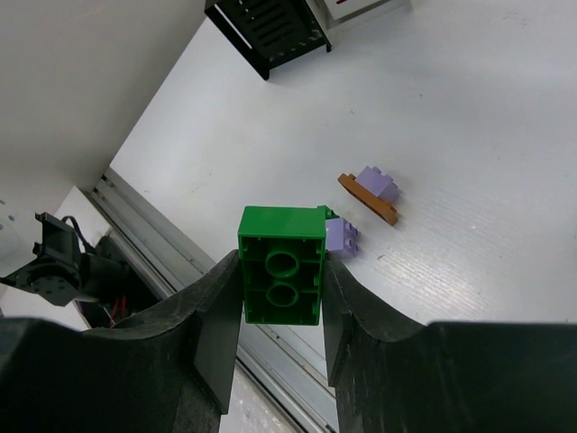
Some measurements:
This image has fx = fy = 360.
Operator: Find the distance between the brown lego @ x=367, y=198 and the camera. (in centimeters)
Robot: About 33.0 centimeters from the camera.
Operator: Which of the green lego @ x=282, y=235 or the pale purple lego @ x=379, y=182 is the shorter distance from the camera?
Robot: The green lego sits closer.
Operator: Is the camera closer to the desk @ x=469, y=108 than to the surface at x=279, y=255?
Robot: No.
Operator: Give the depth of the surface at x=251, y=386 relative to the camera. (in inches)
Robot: That's 14.0 inches.
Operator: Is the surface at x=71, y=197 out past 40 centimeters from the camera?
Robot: Yes.
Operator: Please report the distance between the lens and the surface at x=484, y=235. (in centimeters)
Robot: It's about 29.6 centimeters away.
